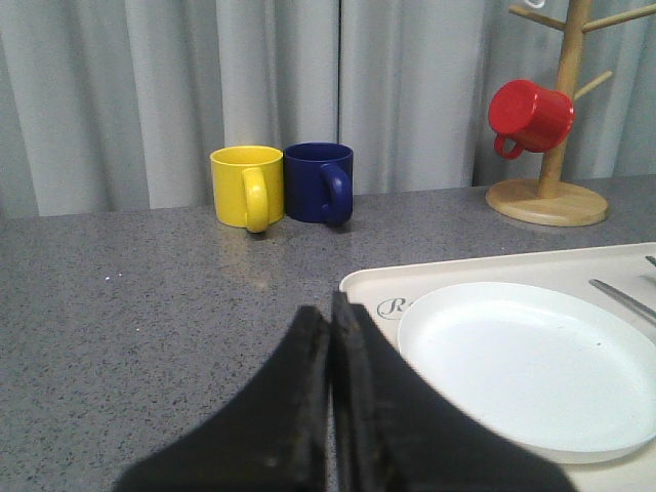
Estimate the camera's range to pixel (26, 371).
approx. 0.378 meters
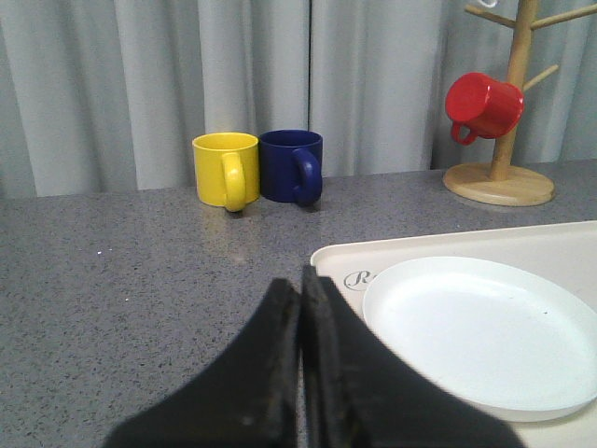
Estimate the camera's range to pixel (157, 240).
approx. 0.532 meters
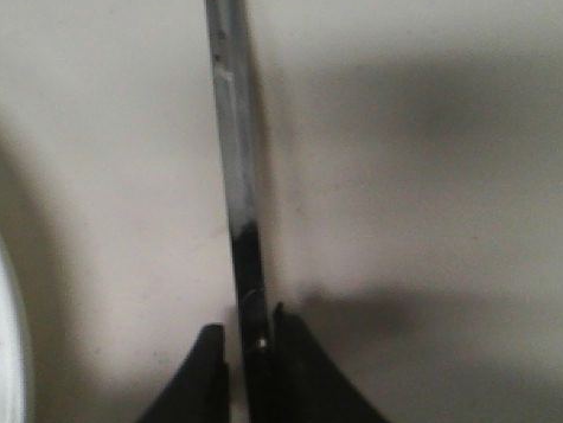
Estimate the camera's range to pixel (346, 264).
approx. 0.132 meters
